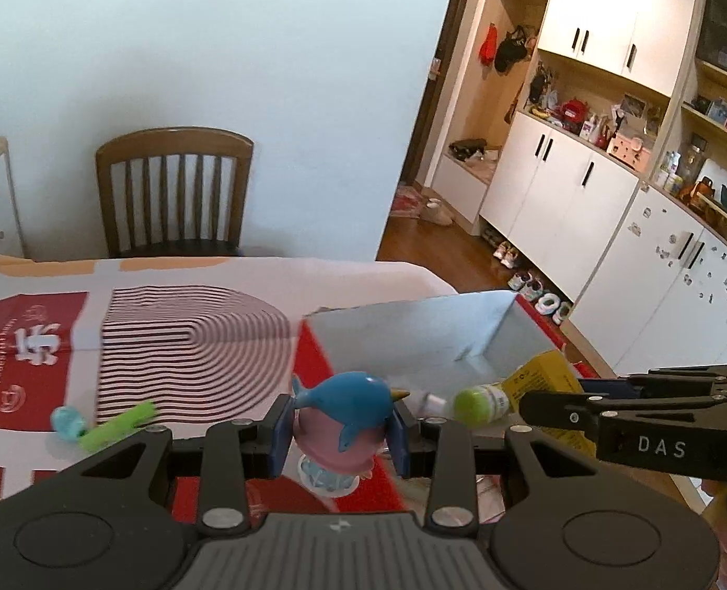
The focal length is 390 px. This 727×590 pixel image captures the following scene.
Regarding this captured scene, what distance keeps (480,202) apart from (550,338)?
2.420m

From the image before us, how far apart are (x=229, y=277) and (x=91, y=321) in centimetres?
20.2

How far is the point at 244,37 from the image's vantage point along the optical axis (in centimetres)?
86.1

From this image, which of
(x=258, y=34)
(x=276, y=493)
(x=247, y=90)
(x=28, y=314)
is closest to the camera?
(x=276, y=493)

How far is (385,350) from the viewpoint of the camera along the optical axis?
1.354ft

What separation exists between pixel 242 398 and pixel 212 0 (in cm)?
100.5

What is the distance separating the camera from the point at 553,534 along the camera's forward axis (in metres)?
0.050

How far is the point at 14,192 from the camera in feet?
2.636

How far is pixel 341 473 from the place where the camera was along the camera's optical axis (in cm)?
12.4

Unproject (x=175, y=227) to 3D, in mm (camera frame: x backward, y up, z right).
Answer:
(-1113, 217, -583)

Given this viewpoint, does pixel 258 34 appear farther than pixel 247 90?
No

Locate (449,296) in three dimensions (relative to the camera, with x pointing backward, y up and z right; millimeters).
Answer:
(-414, -2, 93)

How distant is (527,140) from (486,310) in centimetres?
216.7

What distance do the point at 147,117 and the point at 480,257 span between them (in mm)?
2208

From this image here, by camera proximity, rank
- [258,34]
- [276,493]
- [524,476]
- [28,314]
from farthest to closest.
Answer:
[258,34], [28,314], [276,493], [524,476]

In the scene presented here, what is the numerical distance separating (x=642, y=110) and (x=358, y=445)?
2542 mm

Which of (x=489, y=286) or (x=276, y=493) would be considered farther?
(x=489, y=286)

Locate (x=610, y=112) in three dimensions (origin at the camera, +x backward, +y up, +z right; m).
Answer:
(-1.887, 1.142, 1.552)

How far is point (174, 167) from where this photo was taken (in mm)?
1009

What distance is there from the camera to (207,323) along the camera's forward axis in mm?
419

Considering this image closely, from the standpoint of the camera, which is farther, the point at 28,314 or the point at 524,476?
the point at 28,314

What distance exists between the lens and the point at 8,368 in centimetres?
29.2

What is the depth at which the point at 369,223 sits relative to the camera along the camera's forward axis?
143.1 centimetres
